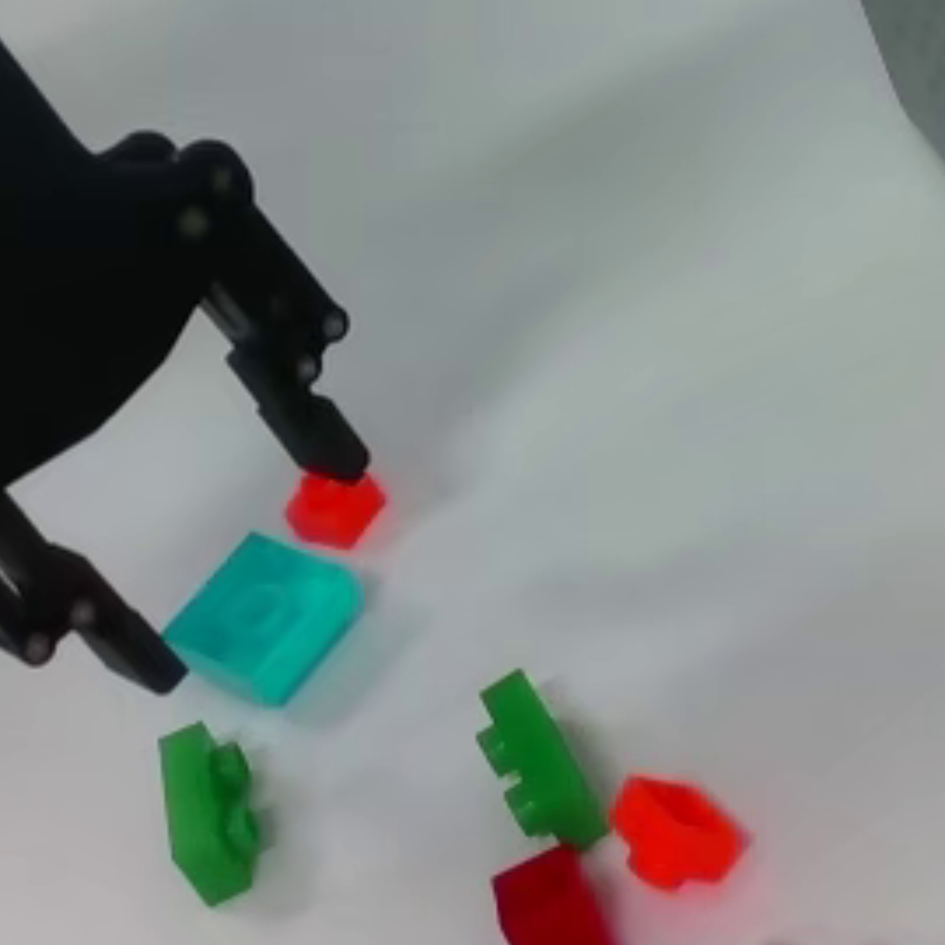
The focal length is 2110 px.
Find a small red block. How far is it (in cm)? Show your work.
Pixel: (680, 841)
Endpoints: (622, 793), (720, 878)
Size in pixels = √((720 - 622)² + (878 - 793)²) = 130 px
Real size ≈ 2.1 cm
Depth = focal length × real size / size in pixels = 2110 × 2.1 / 130 = 34.1 cm
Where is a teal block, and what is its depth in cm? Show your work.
Pixel: (271, 614)
Endpoints: (213, 681), (316, 556)
Size in pixels = √((316 - 213)² + (681 - 556)²) = 162 px
Real size ≈ 3.2 cm
Depth = focal length × real size / size in pixels = 2110 × 3.2 / 162 = 41.7 cm
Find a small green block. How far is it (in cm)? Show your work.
Pixel: (526, 750)
Endpoints: (494, 686), (576, 849)
Size in pixels = √((576 - 494)² + (849 - 686)²) = 182 px
Real size ≈ 3.3 cm
Depth = focal length × real size / size in pixels = 2110 × 3.3 / 182 = 38.3 cm
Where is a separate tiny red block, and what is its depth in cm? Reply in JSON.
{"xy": [330, 516], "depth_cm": 44.9}
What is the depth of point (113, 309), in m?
0.360
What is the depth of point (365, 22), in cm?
63.6
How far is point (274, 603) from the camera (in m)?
0.434
